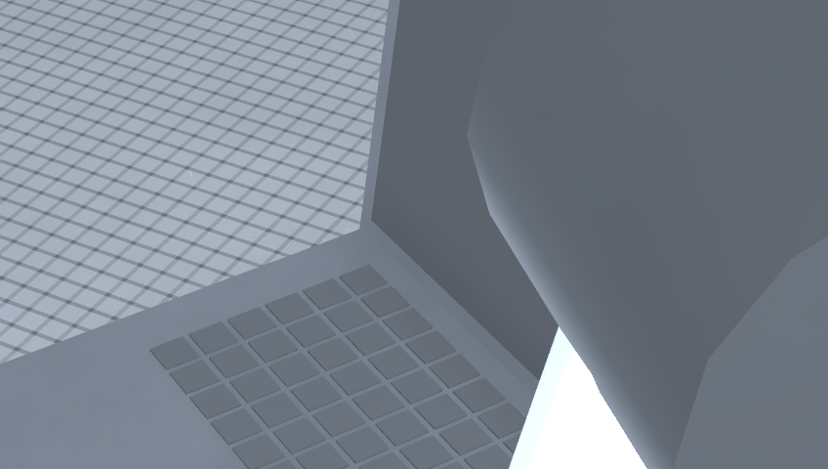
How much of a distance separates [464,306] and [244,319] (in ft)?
0.319

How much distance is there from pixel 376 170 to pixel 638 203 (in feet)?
1.990

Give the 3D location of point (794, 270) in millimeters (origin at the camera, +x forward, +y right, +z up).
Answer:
(352, 62, -6)

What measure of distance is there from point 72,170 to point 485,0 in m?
0.280

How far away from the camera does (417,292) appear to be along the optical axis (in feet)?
3.182

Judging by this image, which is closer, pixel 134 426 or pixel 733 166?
pixel 733 166

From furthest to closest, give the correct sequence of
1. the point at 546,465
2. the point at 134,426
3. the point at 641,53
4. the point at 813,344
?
1. the point at 134,426
2. the point at 546,465
3. the point at 641,53
4. the point at 813,344

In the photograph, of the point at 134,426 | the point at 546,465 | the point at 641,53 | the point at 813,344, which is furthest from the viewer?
the point at 134,426

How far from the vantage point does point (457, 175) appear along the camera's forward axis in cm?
93.0

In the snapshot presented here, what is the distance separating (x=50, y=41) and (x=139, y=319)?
0.269 m

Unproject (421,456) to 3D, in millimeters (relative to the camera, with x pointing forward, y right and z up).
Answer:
(881, 3, -90)

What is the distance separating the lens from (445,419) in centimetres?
89.9

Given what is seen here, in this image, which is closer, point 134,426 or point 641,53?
point 641,53

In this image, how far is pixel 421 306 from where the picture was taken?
96.2 centimetres

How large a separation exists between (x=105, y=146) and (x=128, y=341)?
0.174m

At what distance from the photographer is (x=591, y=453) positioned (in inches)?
16.61

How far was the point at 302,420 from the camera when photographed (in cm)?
90.0

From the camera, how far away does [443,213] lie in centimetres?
94.5

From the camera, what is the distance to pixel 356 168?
42.15 inches

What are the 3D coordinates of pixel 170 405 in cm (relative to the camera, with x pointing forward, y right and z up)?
(91.1, -10.2, -7.2)

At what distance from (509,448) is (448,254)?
0.341 feet

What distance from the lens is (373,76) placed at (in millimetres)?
1139
